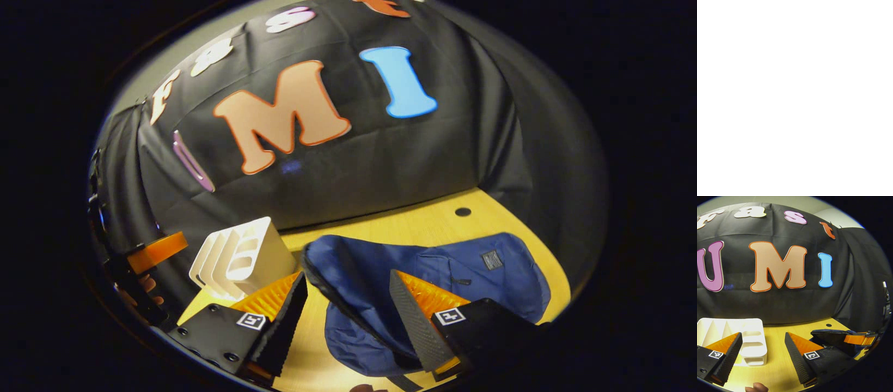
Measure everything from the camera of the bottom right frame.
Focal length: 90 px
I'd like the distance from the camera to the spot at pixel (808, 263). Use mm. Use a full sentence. The camera sees the spot at pixel (808, 263) at a depth of 496 mm.
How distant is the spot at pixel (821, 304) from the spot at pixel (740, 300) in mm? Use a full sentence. The direct distance between the spot at pixel (740, 300) and the spot at pixel (821, 304) works out to 547 mm.
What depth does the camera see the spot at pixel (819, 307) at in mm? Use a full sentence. In this image, the depth of the spot at pixel (819, 307) is roughly 639 mm.
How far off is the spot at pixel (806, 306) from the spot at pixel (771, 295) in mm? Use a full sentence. The distance of the spot at pixel (771, 295) from the spot at pixel (806, 306) is about 252 mm.
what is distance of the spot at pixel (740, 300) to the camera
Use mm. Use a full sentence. The spot at pixel (740, 300) appears at a camera distance of 379 mm.
